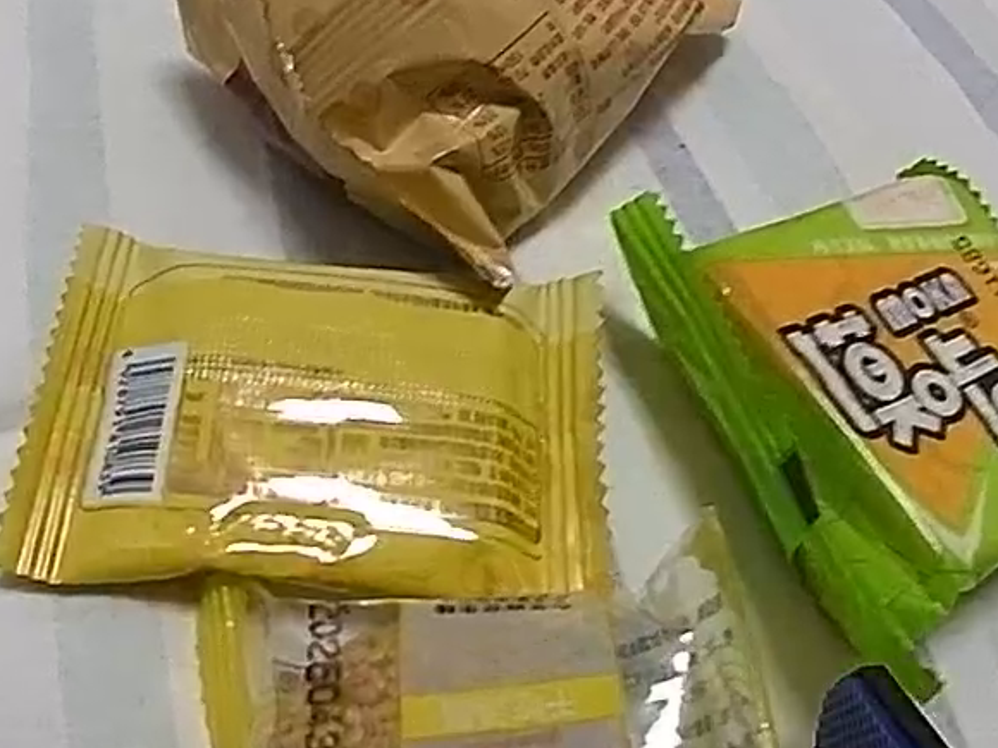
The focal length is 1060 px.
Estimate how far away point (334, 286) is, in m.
0.14
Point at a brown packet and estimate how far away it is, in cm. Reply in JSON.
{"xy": [448, 62], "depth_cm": 14.5}
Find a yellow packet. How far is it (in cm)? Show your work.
Location: (267, 418)
Opposite edges: (33, 404), (599, 425)
Size in the image = sqrt((599 - 33)^2 + (425 - 404)^2) = 566 px
Actual size: about 7.4 cm
Distance from the camera = focal length * actual size / size in the image = 1060 * 7.4 / 566 = 13.9 cm
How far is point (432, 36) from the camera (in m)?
0.14
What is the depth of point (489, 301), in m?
0.15
